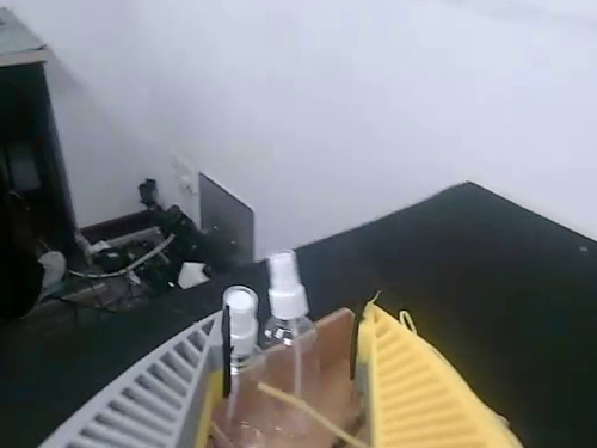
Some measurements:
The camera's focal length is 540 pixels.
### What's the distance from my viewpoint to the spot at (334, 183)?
101.4 centimeters

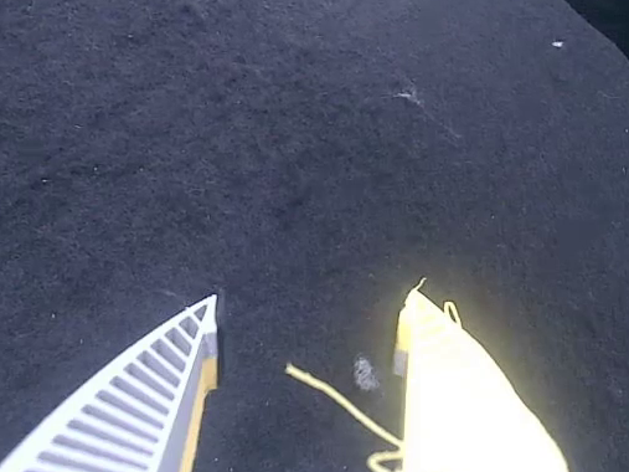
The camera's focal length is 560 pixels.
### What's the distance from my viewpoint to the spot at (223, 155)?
23.2 centimeters

